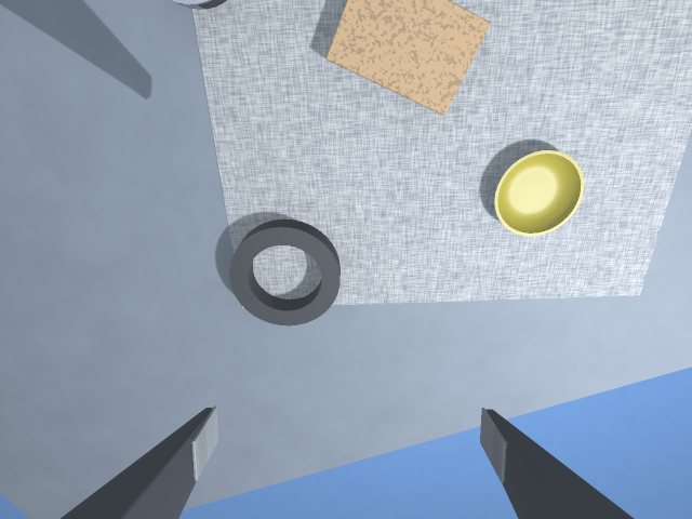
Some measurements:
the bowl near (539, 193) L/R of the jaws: Right
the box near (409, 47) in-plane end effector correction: Right by 4.9 cm and up by 21.4 cm
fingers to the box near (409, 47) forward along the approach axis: 19.7 cm
